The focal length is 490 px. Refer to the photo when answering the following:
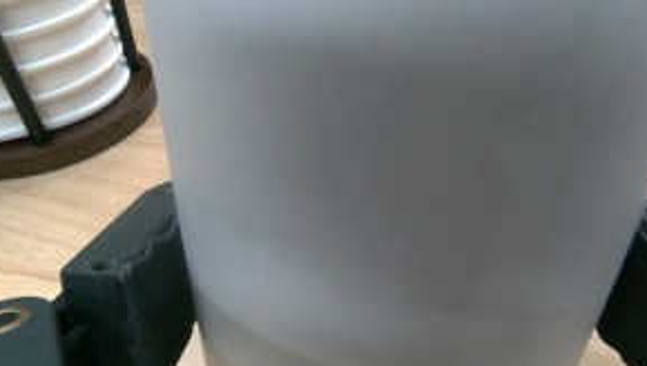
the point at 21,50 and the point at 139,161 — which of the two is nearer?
the point at 21,50

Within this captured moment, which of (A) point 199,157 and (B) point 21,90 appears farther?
(B) point 21,90

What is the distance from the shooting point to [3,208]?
19.4cm

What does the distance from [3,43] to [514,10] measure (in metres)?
0.195

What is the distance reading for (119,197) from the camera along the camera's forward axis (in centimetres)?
19.6

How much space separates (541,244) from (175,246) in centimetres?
5.2

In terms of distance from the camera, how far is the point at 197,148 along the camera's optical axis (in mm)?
54

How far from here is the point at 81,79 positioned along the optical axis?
21.0 centimetres

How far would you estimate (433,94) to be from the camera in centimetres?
4.0

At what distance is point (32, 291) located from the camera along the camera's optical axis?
0.163 m

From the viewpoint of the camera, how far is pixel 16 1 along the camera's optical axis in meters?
0.179

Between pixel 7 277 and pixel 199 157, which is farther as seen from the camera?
pixel 7 277

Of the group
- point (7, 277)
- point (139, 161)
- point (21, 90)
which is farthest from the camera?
point (139, 161)

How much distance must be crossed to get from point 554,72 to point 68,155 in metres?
0.213

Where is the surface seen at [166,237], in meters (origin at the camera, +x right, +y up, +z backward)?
(-0.023, -0.008, -0.074)

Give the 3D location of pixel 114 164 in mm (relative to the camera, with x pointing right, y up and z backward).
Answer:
(-90, 8, -213)

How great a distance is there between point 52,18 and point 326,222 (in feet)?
0.621

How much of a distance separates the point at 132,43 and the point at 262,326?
218mm

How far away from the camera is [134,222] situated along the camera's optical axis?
0.078 metres

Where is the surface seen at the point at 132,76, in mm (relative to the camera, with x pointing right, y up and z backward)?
(-94, 53, -245)

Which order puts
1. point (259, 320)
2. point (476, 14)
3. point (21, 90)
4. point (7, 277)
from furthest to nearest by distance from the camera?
1. point (21, 90)
2. point (7, 277)
3. point (259, 320)
4. point (476, 14)

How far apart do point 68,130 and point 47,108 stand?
0.012 m

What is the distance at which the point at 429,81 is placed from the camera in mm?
40
